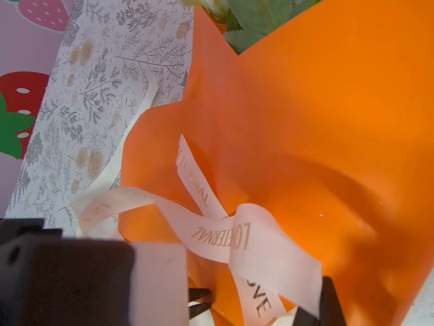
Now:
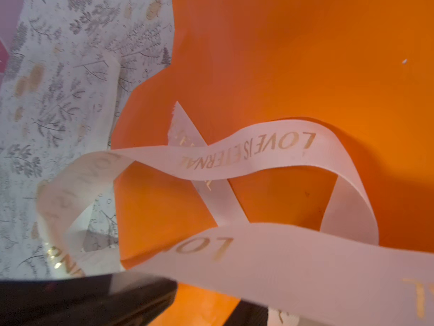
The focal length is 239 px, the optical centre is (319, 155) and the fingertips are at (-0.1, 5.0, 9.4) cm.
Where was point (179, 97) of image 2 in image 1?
[184, 132]
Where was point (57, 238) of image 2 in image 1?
[80, 230]
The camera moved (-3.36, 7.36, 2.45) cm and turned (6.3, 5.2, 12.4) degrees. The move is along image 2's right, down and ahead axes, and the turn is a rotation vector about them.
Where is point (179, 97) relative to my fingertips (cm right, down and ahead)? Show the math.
In image 1: (184, 132)
Lens distortion: small
Without the rotation = (184, 132) rotated by (-6.3, -5.2, -12.4) degrees = (155, 191)
Disparity in y = 191 - 97 = 94 px
Pixels from centre = 191 - 155 = 36 px
Depth = (focal length × move down - pixels from centre × move ahead) / disparity = (239 × 7.36 - 36 × 2.45) / 94 = (1759.04 - 88.2) / 94 = 1670.84 / 94 = 17.8 cm
Right of the camera ≈ -10.4 cm
Down from the camera ≈ -4.1 cm
Offset = (right, down, depth) - fingertips = (-10.4, -4.1, 17.8) - (-0.1, 5.0, 9.4) = (-10.3, -9.1, 8.4) cm
Between the fingers? no
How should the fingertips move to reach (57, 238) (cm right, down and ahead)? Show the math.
In image 1: (80, 230)
Lens distortion: small
Without the rotation = (80, 230) rotated by (-6.3, -5.2, -12.4) degrees = (45, 331)
Disparity in y = 331 - 238 = 93 px
Pixels from centre = 331 - 155 = 176 px
Depth = (focal length × move down - pixels from centre × move ahead) / disparity = (239 × 7.36 - 176 × 2.45) / 93 = (1759.04 - 431.2) / 93 = 1327.84 / 93 = 14.3 cm
Right of the camera ≈ -15.7 cm
Down from the camera ≈ 4.6 cm
Offset = (right, down, depth) - fingertips = (-15.7, 4.6, 14.3) - (-0.1, 5.0, 9.4) = (-15.6, -0.4, 4.9) cm
Between the fingers? no
